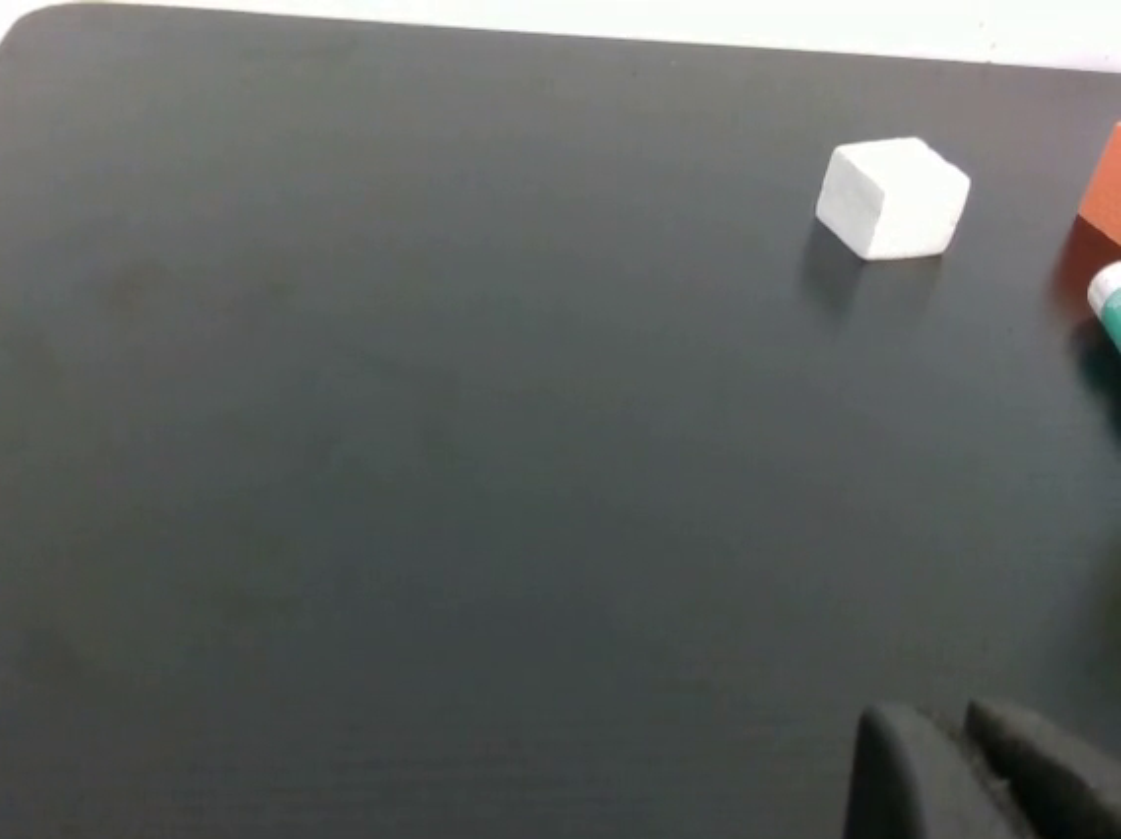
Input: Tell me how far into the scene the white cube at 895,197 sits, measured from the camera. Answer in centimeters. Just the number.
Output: 39.9
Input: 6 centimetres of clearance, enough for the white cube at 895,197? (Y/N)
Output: Y
